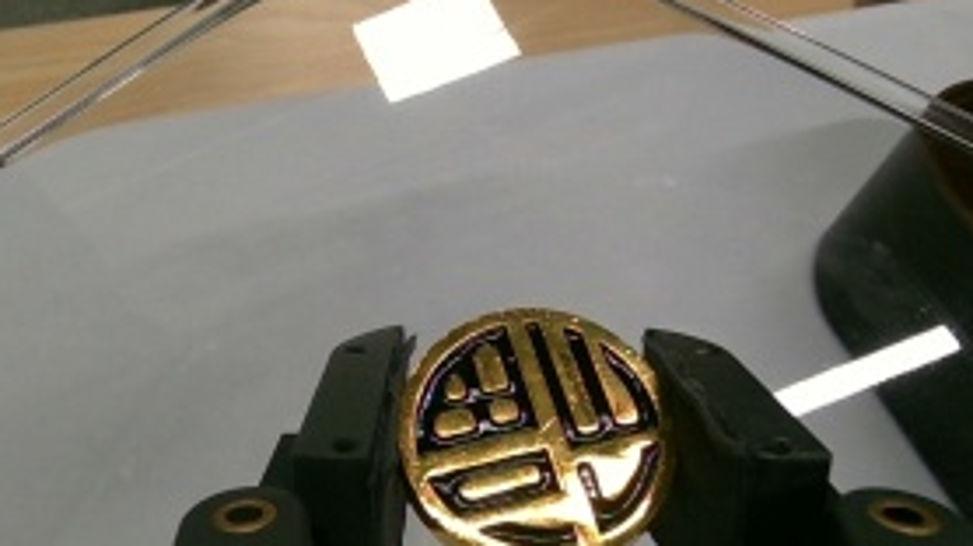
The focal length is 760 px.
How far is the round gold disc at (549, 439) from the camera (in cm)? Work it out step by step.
Real span ≈ 3.1 cm
Endpoints: (405, 464), (664, 421)
Span in the image = sqrt((664 - 405)^2 + (464 - 421)^2) = 263 px
Depth = focal length * real span / span in the image = 760 * 3.1 / 263 = 9.0 cm
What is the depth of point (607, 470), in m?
0.086
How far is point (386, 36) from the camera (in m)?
0.315
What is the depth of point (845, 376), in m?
0.251
